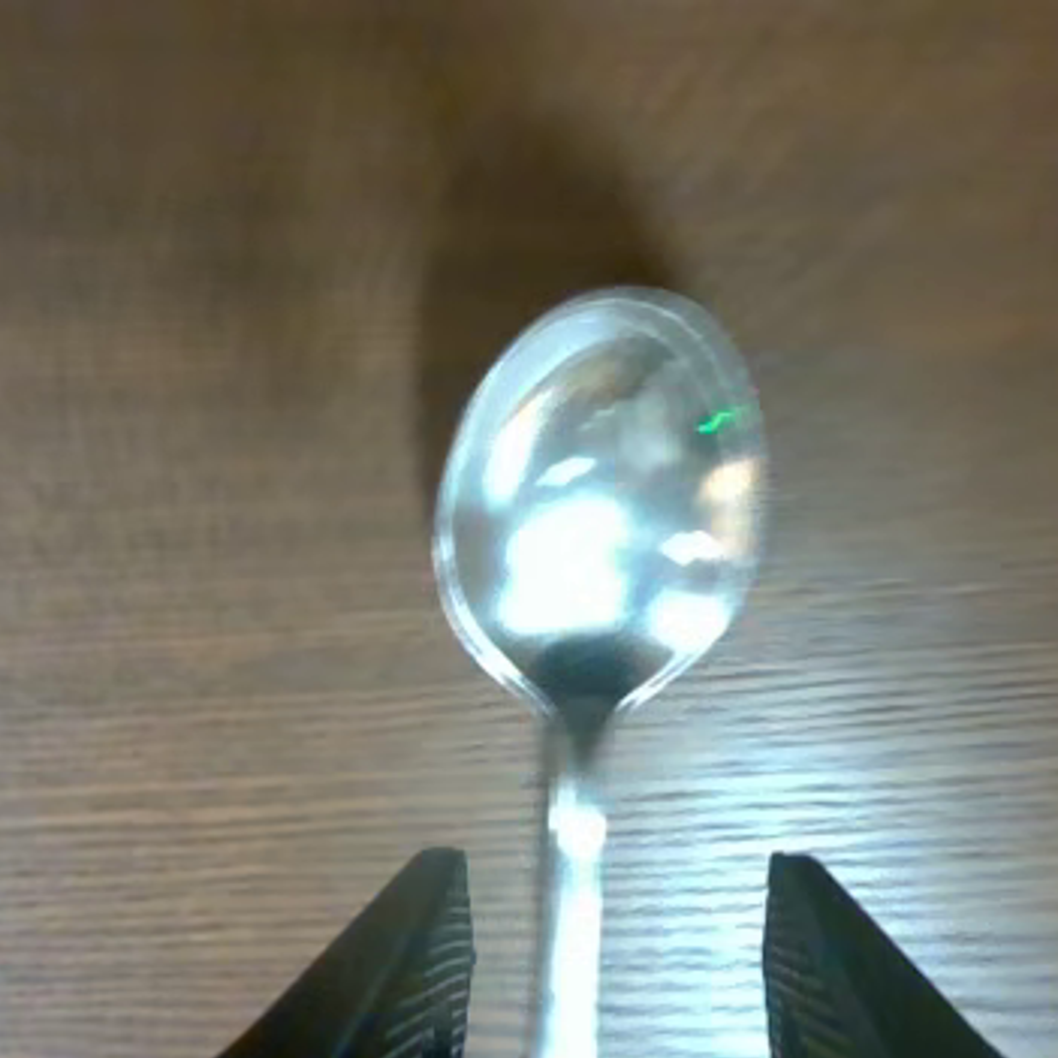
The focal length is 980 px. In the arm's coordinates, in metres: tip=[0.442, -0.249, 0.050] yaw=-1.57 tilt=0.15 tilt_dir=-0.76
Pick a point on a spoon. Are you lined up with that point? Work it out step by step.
Spoon: at (598, 510)
Going straight down, the gripper lands at: (572, 680)
Gap right in the picture ≈ 0.003 m
Gap up in the picture ≈ 0.026 m
Picture right, in the arm's axes = (cos(yaw), sin(yaw)) = (cos(-1.57), sin(-1.57)) = (0.001, -1.000)
Picture up, in the arm's axes = (-sin(yaw), cos(yaw)) = (1.000, 0.001)
Move = gap right * picture right + gap up * picture up = 0.003 * (0.001, -1.000) + 0.026 * (1.000, 0.001) = (0.026, -0.003) m
Target = tip + move = (0.442, -0.249) + (0.026, -0.003) = (0.468, -0.252) m
Distance to move = sqrt(0.026^2 + (-0.003)^2) = 0.026 m
Lined up (within 0.02 m)? 0.026 >= 0.02, so no
